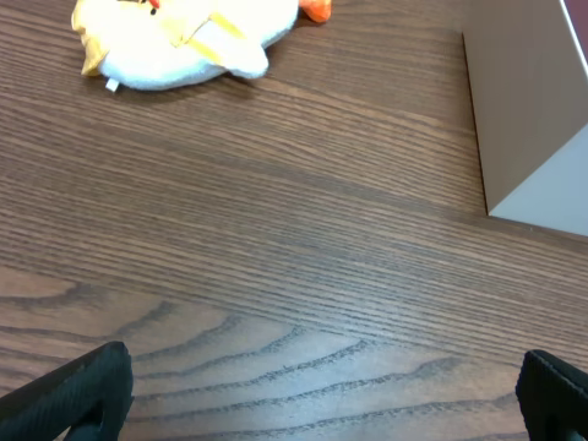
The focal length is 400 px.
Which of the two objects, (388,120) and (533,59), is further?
(388,120)

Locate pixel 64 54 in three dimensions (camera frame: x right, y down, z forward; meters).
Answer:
(-0.136, -0.099, 0.248)

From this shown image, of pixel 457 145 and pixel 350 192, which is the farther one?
pixel 457 145

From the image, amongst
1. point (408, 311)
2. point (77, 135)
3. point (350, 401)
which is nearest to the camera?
point (350, 401)

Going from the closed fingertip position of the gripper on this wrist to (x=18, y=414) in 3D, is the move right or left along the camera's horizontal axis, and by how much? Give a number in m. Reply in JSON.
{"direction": "left", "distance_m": 0.050}

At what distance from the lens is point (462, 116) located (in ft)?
0.911

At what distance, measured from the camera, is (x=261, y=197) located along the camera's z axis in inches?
8.58

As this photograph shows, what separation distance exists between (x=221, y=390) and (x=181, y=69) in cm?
16.9

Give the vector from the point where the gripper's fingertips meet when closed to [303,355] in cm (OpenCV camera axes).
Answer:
(-0.3, 2.7, 8.4)

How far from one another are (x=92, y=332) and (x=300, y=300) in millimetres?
90

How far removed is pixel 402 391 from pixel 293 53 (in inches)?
9.00

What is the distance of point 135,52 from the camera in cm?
21.7

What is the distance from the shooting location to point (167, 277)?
18.9 cm

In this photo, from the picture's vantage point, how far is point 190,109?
9.51 inches

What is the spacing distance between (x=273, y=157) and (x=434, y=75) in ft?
0.505

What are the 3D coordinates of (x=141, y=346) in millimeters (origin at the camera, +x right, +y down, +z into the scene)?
(-64, 53, 172)

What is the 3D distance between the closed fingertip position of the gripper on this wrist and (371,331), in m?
0.101

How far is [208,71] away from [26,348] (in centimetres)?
16.4

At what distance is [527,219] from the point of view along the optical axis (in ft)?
0.764

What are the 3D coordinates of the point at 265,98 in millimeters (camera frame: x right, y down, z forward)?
(-18, -77, 255)

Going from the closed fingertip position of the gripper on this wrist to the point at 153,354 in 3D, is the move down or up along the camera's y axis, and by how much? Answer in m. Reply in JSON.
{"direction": "down", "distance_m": 0.022}

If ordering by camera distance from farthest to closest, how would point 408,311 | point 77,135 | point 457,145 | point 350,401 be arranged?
point 457,145 → point 77,135 → point 408,311 → point 350,401

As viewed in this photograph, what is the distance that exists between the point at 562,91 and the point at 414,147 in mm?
90

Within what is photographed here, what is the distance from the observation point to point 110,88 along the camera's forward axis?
9.19 inches

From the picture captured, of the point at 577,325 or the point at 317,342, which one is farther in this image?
the point at 577,325

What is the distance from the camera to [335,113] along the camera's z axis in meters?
0.259

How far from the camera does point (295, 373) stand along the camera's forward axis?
17.5 cm
